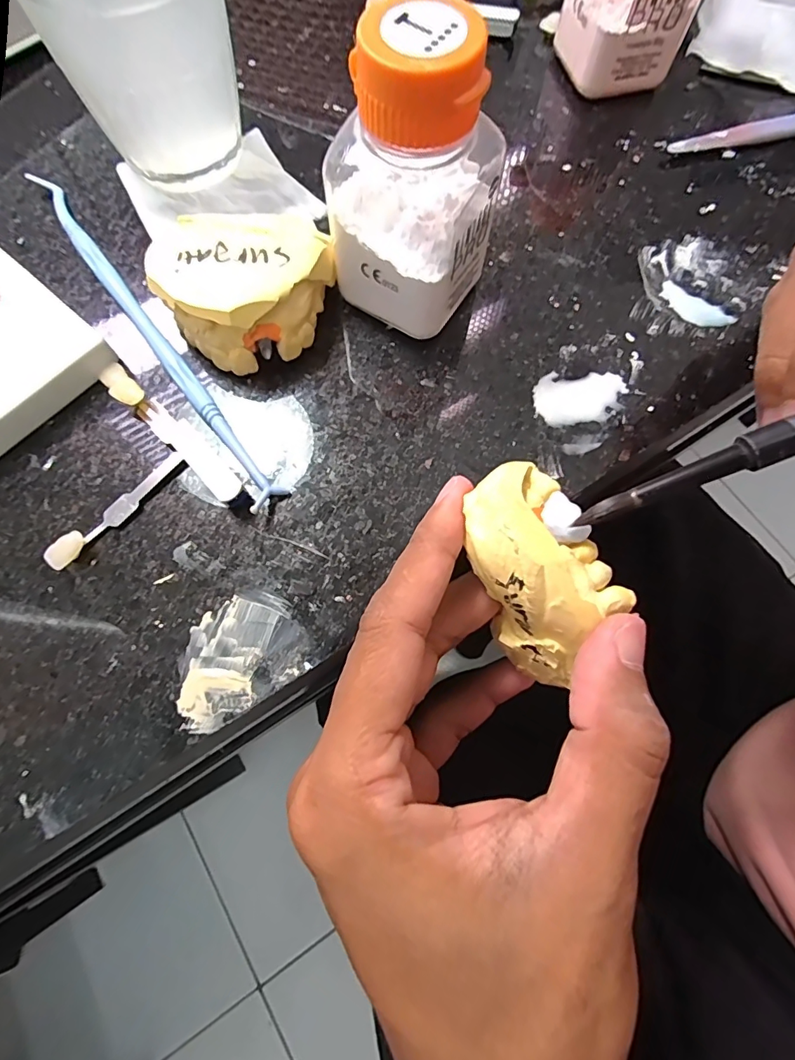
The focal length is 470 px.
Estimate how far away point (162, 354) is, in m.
0.155
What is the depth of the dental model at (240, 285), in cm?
15.1
